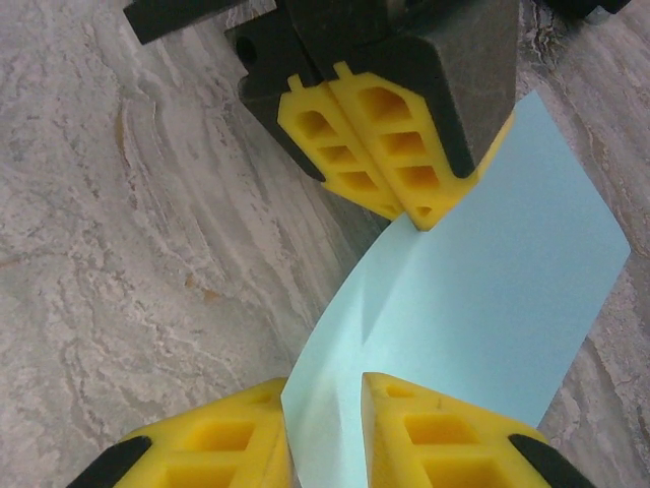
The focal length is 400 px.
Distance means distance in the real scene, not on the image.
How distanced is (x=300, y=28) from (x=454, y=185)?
0.167 ft

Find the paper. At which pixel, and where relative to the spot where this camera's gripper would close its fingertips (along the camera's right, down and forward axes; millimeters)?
[489, 294], offset (60, -17, 56)

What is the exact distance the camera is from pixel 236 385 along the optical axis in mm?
117

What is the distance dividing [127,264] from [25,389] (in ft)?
0.13

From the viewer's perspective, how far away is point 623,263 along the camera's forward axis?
0.667 ft

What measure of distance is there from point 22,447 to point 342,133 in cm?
10.8

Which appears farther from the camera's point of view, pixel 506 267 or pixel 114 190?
pixel 506 267

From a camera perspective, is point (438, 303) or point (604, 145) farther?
point (604, 145)

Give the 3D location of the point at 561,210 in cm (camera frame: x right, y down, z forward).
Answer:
(11.0, -1.6, 18.5)

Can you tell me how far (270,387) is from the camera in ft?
0.27

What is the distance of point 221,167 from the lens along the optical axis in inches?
5.61

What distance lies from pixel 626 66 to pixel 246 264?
0.33 m

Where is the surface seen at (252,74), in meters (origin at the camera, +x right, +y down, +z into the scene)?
(-0.018, -0.041, 0.094)

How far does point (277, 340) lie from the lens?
0.13 meters

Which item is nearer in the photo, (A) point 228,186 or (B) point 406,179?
(B) point 406,179

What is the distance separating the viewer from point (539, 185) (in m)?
0.18

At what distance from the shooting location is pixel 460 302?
0.463 ft

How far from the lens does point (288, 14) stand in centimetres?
7.9
